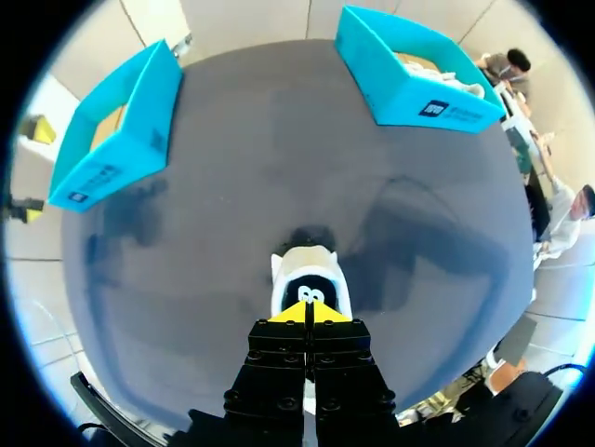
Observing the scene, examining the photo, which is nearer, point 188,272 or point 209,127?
point 188,272

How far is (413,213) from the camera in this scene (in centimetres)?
31.4

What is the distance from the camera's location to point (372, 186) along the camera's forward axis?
1.018 ft

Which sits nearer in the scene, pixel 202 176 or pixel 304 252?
pixel 304 252

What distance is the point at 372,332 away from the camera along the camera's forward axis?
28.7 cm

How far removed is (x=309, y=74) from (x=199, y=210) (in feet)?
1.166

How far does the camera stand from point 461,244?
321 mm

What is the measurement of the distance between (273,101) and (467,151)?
1.547 ft

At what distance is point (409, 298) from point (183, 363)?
438 millimetres

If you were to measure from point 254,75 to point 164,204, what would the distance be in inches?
12.62

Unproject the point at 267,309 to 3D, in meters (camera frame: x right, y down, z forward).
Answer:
(-0.066, 0.122, 0.275)

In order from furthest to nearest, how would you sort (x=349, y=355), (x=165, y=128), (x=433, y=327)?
(x=433, y=327) > (x=165, y=128) > (x=349, y=355)

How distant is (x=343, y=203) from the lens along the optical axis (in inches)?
11.91

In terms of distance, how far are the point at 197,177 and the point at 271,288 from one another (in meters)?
0.221

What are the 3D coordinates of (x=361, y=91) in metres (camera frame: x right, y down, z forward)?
(0.107, -0.290, 0.330)

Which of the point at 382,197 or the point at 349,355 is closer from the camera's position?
the point at 349,355

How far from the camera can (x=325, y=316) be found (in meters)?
0.093

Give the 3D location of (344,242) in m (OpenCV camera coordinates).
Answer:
(0.052, 0.021, 0.297)

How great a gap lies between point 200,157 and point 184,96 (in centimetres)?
19.7

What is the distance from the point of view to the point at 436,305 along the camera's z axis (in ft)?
0.995

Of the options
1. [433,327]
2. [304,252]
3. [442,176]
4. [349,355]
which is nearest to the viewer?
[349,355]

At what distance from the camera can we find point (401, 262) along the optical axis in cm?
30.3

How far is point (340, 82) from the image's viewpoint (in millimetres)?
330
